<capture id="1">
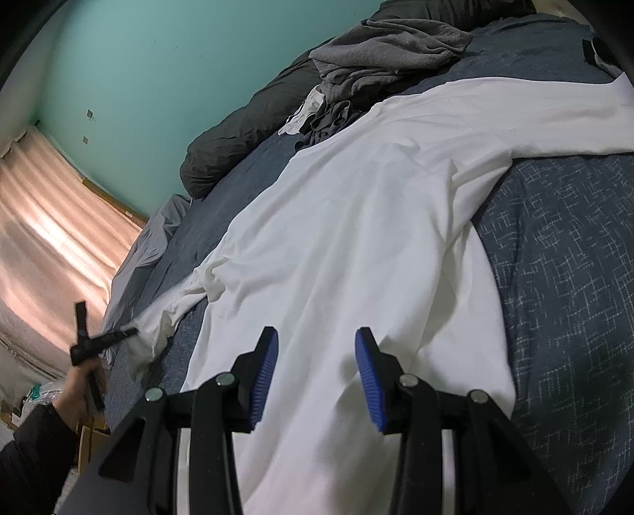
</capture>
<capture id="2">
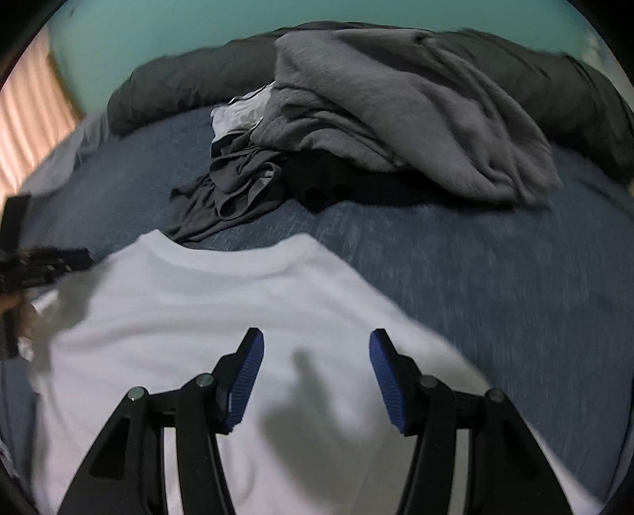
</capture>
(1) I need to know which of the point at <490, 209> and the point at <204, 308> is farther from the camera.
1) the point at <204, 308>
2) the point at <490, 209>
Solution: 2
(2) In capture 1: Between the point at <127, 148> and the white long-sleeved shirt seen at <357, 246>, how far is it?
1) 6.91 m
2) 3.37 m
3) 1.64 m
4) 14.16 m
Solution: 3
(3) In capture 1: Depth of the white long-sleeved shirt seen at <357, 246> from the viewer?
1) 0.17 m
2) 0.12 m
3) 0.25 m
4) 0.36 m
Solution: 1
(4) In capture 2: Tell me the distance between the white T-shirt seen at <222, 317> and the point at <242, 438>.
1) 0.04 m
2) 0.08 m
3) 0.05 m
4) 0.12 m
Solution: 2
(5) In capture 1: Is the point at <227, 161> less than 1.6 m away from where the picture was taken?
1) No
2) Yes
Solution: 2
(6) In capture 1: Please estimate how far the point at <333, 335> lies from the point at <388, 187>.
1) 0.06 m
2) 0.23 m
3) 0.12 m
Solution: 3
